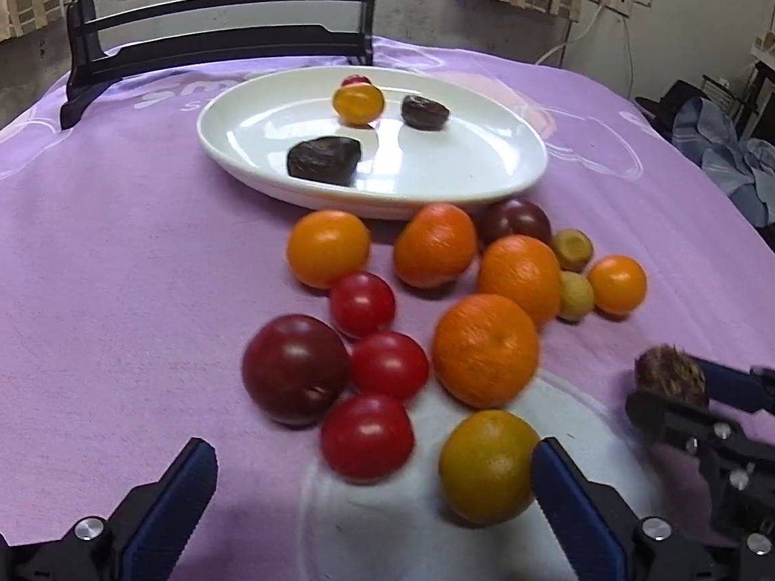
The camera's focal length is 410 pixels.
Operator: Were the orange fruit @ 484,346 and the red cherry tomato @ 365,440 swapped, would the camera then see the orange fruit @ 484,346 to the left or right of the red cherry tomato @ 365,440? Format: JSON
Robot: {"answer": "left"}
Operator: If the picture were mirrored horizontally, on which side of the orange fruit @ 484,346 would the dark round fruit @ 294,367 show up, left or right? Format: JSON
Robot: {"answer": "right"}
